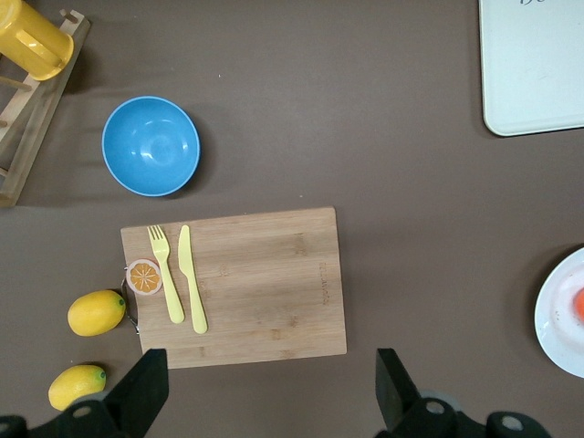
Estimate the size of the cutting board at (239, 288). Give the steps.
True span ≈ 32.3 cm
Edge pixels: (136, 298), (340, 280)
Span in the image = √((340 − 136)² + (298 − 280)²) = 205 px
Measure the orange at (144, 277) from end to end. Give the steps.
True span ≈ 5.5 cm
Edge pixels: (144, 259), (144, 294)
Span in the image = 294 − 259 = 35 px
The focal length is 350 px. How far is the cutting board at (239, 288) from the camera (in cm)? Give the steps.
Distance from the camera = focal length × true span ÷ span in the image = 350 × 32.3 ÷ 205 = 55.1 cm
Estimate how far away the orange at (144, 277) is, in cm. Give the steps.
Distance from the camera = focal length × true span ÷ span in the image = 350 × 5.5 ÷ 35 = 55.0 cm
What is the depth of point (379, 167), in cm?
53.3
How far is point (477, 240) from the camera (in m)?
0.546
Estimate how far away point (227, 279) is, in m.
0.549
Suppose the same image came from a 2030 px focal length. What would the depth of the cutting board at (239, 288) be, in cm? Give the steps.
Distance from the camera = focal length × true span ÷ span in the image = 2030 × 32.3 ÷ 205 = 319.8 cm
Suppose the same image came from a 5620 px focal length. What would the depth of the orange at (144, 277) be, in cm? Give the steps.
Distance from the camera = focal length × true span ÷ span in the image = 5620 × 5.5 ÷ 35 = 883.1 cm
